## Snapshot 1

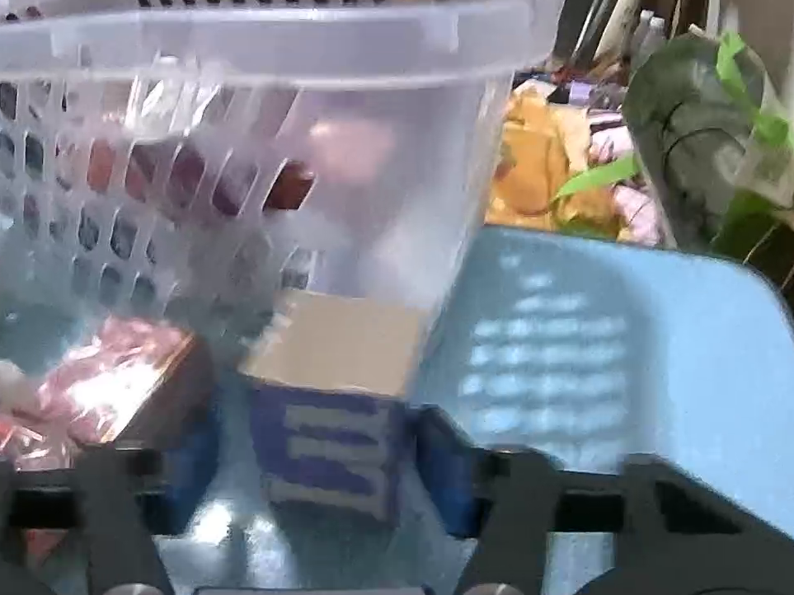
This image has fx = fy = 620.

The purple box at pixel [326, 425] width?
I'd put it at 0.033 m.
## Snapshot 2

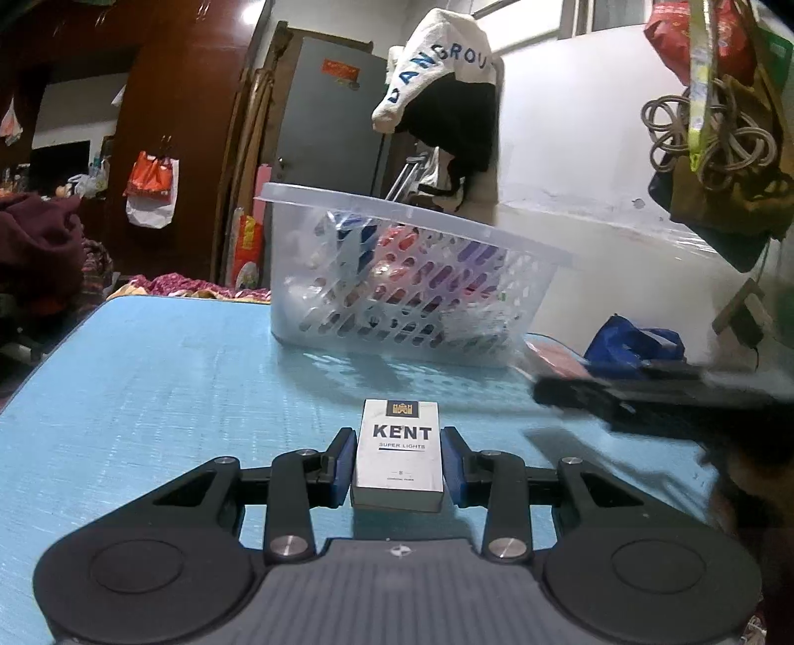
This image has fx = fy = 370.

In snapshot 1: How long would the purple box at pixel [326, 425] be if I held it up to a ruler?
I'd guess 0.051 m.
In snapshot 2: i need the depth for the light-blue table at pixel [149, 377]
0.209 m.
